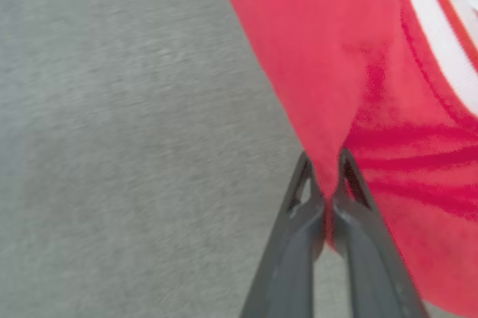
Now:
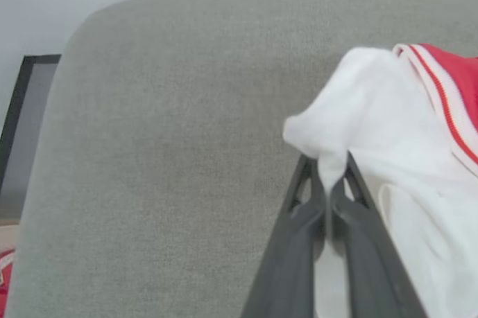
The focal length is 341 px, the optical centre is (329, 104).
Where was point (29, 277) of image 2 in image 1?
out of view
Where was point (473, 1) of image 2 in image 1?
out of view
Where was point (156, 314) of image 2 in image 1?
out of view
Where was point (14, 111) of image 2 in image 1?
out of view
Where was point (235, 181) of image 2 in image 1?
out of view
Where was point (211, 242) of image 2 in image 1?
out of view
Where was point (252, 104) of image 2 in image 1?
out of view
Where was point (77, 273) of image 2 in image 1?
out of view
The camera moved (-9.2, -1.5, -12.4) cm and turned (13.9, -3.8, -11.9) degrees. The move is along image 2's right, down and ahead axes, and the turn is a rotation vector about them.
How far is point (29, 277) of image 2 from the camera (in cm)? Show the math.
Same point in image 1: out of view, so can't triangulate
Depth: about 26.5 cm
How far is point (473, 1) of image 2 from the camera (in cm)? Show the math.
Same point in image 1: out of view, so can't triangulate
Depth: about 34.8 cm
